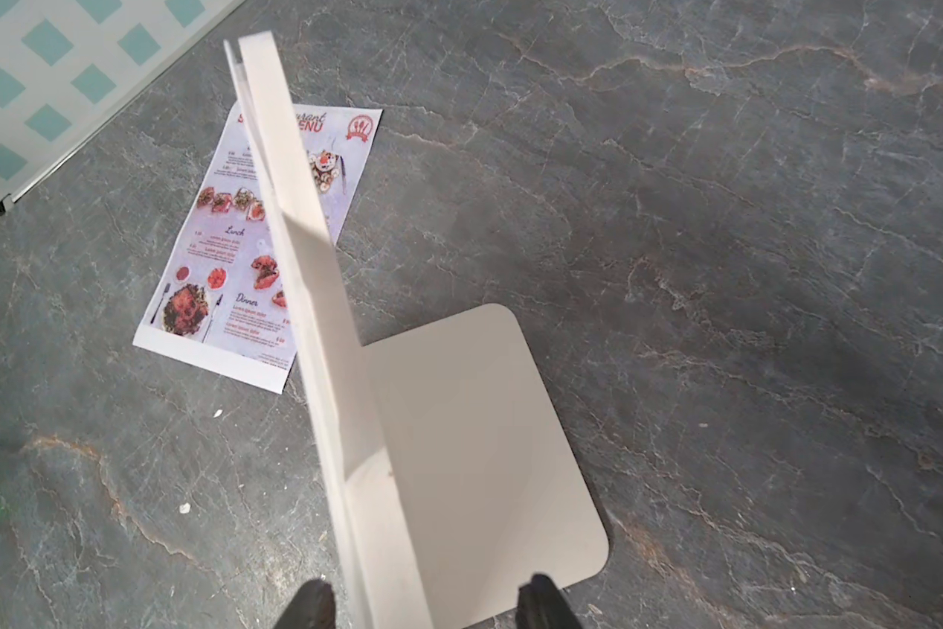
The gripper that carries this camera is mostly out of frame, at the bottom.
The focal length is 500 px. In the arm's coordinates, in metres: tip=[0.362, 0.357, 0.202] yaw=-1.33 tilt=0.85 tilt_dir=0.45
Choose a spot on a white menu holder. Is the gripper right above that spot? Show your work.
White menu holder: at (334, 336)
Where the gripper would land: (428, 621)
Gap right in the image ≈ -0.013 m
Gap up in the image ≈ 0.047 m
Image right, in the arm's axes = (cos(yaw), sin(yaw)) = (cos(-1.33), sin(-1.33)) = (0.238, -0.971)
Image up, in the arm's axes = (-sin(yaw), cos(yaw)) = (0.971, 0.238)
Move = gap right × image right + gap up × image up = -0.013 × (0.238, -0.971) + 0.047 × (0.971, 0.238) = (0.043, 0.024) m
Target = tip + move = (0.362, 0.357) + (0.043, 0.024) = (0.405, 0.381) m
Length of the move = √(0.043² + 0.024²) = 0.049 m
Lined up (within 0.02 m)? 0.049 ≥ 0.02, so no
